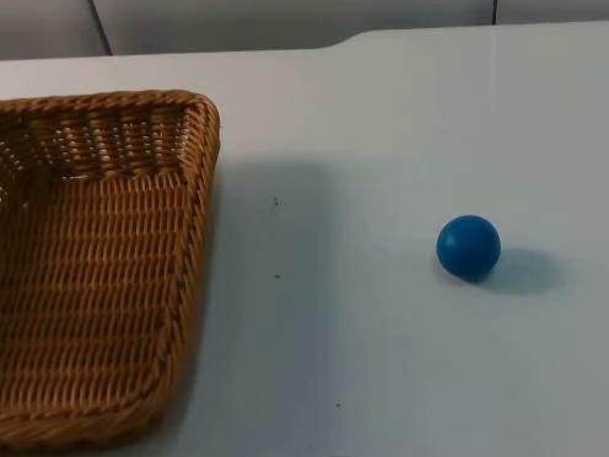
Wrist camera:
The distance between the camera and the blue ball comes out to 51 centimeters.
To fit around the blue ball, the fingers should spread 5 centimeters.
